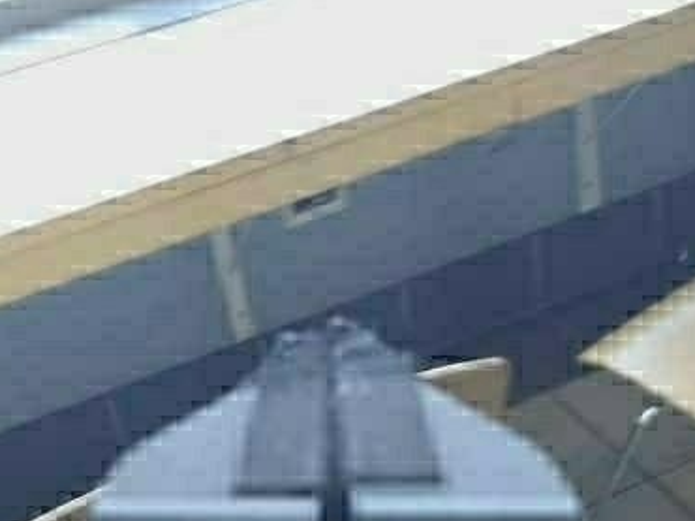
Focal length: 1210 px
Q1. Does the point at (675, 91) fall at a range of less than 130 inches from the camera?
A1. yes

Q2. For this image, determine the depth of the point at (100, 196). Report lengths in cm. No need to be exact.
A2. 128

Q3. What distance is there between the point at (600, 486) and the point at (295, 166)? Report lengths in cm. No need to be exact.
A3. 71

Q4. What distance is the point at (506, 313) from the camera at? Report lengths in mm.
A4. 2085

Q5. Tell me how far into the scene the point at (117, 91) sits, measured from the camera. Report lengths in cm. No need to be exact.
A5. 153

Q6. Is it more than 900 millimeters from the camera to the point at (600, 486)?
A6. yes

